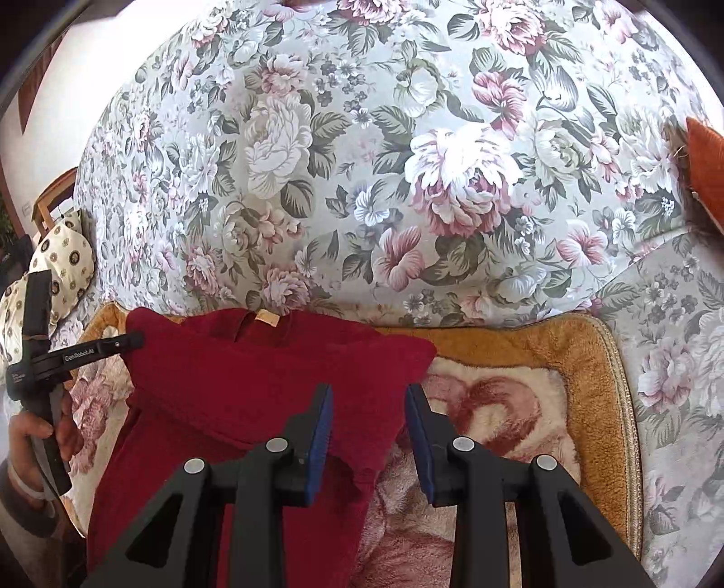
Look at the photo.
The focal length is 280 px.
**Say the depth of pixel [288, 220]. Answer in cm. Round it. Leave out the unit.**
31

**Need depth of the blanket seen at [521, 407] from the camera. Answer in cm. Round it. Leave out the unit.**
21

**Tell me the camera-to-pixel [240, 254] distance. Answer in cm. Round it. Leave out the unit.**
34

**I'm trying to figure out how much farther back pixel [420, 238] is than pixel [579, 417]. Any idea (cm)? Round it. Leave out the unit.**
10

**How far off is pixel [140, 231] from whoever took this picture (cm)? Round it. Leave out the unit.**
41

